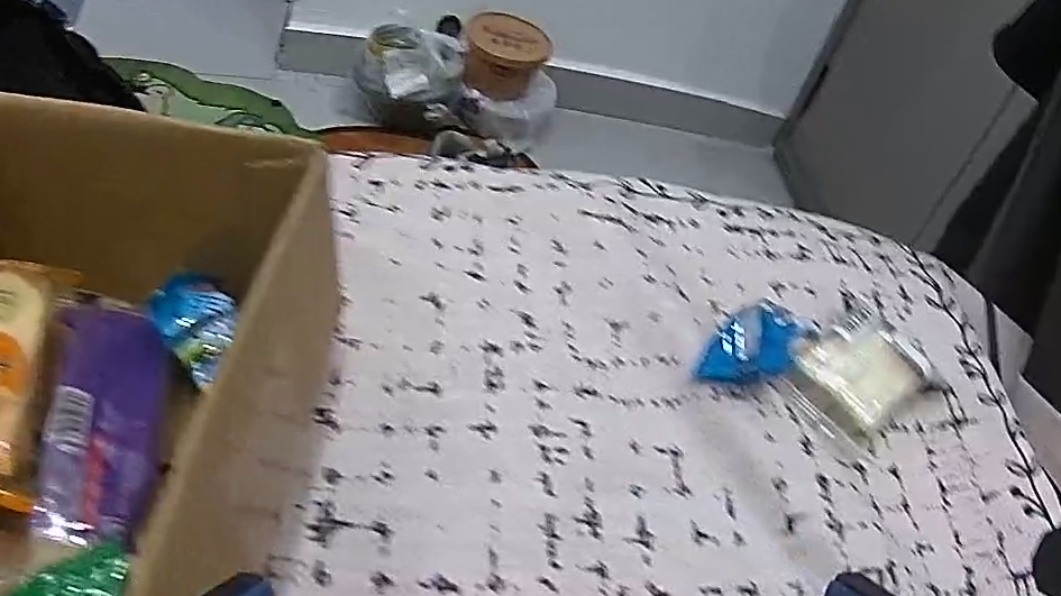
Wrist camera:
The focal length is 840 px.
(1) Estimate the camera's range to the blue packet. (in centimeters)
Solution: Around 36.3 centimetres.
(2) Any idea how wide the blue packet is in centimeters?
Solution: Around 3.7 centimetres.
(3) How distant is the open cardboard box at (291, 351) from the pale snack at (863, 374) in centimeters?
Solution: Around 26.5 centimetres.
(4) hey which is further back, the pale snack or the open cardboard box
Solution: The pale snack.
